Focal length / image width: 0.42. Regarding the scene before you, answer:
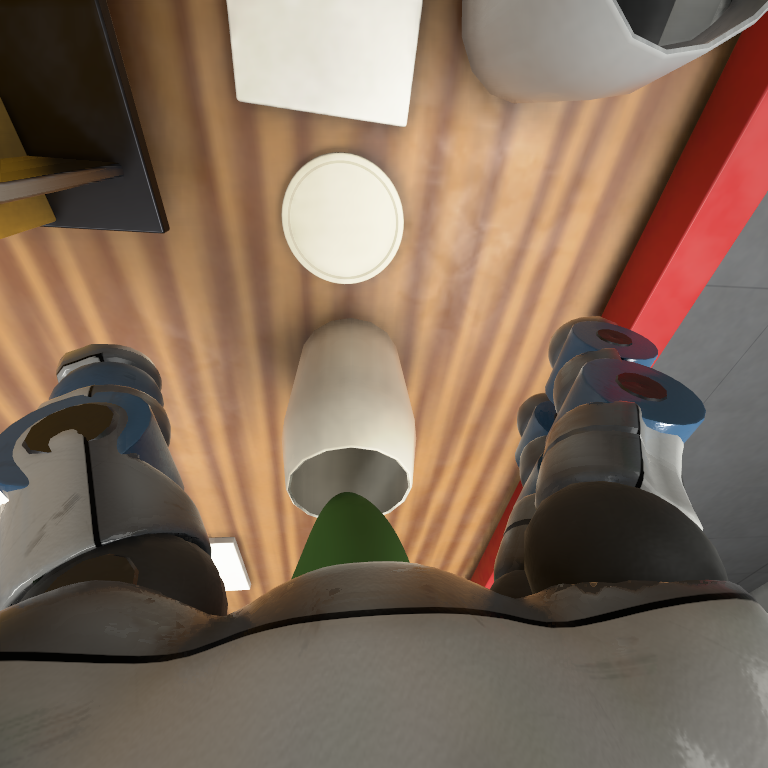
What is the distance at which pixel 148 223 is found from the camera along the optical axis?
0.821 ft

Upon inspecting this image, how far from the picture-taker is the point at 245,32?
8.53 inches

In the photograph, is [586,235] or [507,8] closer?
[507,8]

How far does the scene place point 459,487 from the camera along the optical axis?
1.806 ft

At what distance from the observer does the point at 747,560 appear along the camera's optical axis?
2.732 meters

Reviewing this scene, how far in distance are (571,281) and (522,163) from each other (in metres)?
0.129

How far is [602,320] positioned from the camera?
103 millimetres

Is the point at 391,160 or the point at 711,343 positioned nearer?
the point at 391,160

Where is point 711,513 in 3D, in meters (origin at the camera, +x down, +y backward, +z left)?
(0.843, -2.228, -2.132)

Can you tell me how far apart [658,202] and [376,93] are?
0.261m

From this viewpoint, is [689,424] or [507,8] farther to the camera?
[507,8]

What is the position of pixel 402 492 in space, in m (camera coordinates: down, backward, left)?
(0.087, -0.275, -0.015)

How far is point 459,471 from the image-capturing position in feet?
1.724

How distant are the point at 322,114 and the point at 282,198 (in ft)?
0.224

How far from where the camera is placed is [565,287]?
1.165 ft

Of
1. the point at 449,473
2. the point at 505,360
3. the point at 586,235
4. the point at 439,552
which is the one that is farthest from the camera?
the point at 439,552

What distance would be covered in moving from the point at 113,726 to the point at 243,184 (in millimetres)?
327

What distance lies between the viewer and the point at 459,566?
0.718 metres

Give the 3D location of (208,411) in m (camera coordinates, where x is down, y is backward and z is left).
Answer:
(0.033, -0.417, 0.214)

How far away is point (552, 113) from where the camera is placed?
0.266 meters

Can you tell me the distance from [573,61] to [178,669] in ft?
0.777

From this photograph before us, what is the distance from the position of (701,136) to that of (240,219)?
37.6 centimetres

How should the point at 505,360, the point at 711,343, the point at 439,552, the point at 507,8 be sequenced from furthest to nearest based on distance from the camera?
the point at 711,343
the point at 439,552
the point at 505,360
the point at 507,8
